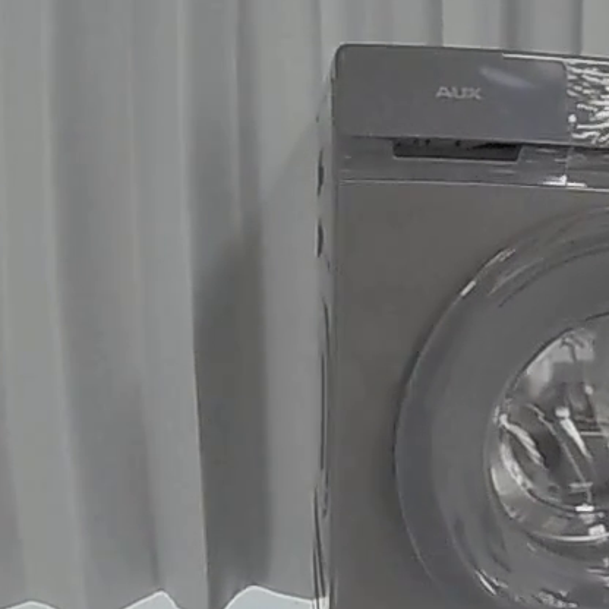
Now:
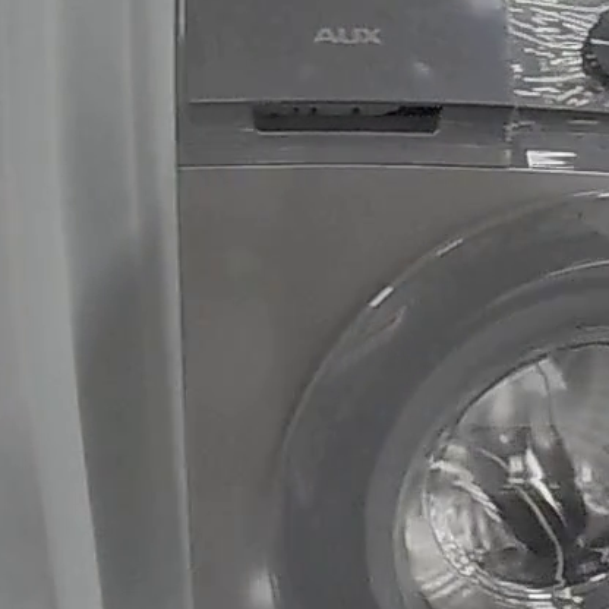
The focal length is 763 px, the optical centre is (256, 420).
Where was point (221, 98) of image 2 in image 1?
[362, 134]
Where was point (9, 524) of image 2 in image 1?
[123, 475]
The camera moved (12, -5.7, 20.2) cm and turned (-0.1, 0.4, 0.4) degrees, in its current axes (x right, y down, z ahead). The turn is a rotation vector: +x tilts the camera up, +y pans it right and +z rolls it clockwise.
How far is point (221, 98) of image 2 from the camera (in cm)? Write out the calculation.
Same point in image 1: (362, 134)
Lens distortion: too large to triangulate
Depth by eye: about 46.1 cm
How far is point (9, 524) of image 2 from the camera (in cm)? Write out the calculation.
Same point in image 1: (123, 475)
Lens distortion: too large to triangulate
Depth by eye: about 102.7 cm
